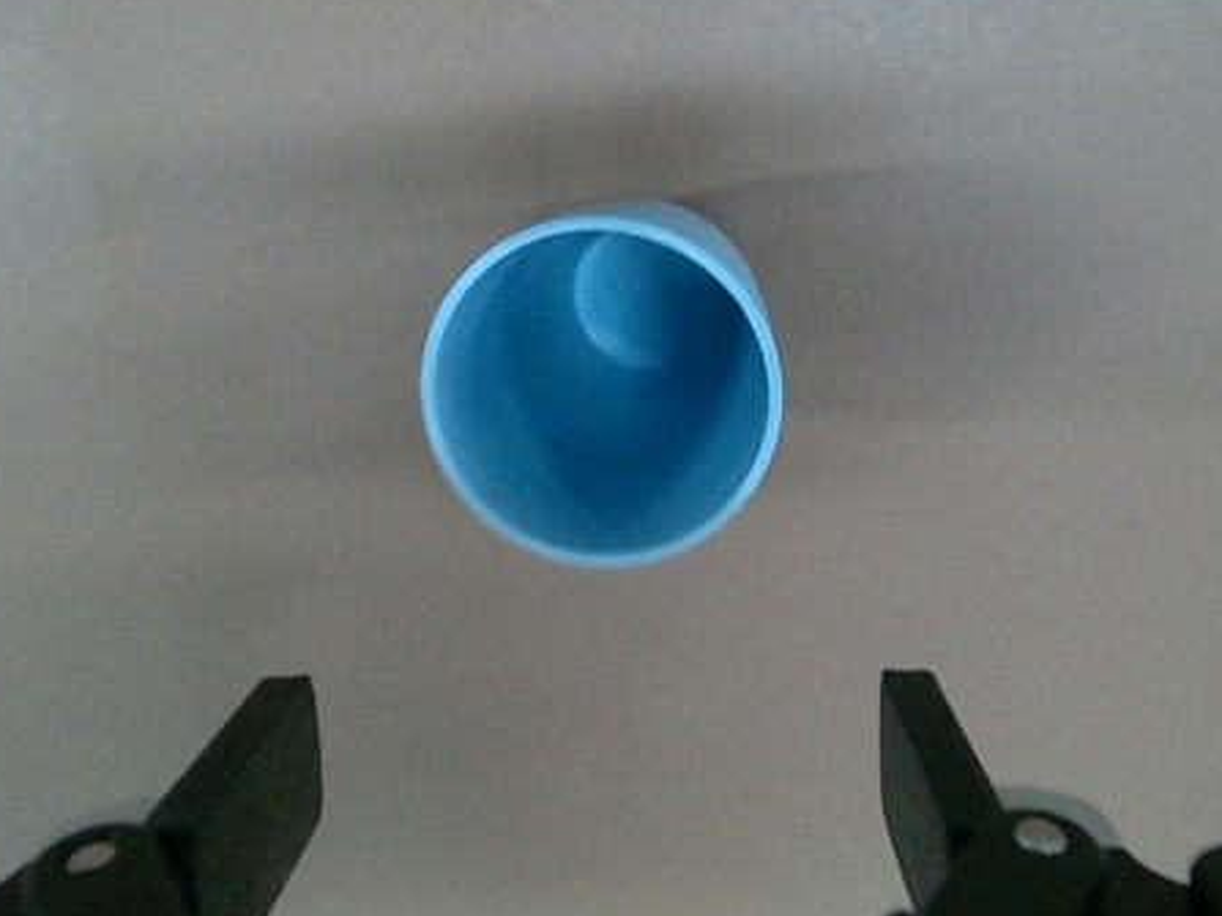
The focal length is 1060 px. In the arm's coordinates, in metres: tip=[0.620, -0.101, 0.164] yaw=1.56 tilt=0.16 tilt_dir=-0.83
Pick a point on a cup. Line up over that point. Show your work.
Cup: at (602, 367)
Where the gripper would land: (652, 517)
Offset right in the picture ≈ -0.027 m
Offset up in the picture ≈ 0.007 m
Picture right, in the arm's axes = (cos(yaw), sin(yaw)) = (cos(1.56), sin(1.56)) = (0.011, 1.000)
Picture up, in the arm's axes = (-sin(yaw), cos(yaw)) = (-1.000, 0.011)
Move = offset right × picture right + offset up × picture up = -0.027 × (0.011, 1.000) + 0.007 × (-1.000, 0.011) = (-0.007, -0.027) m
New position = tip + move = (0.620, -0.101) + (-0.007, -0.027) = (0.613, -0.128) m
Length of the move = √((-0.007)² + (-0.027)²) = 0.028 m
Lined up before moving (within 0.02 m)? 0.028 ≥ 0.02, so no
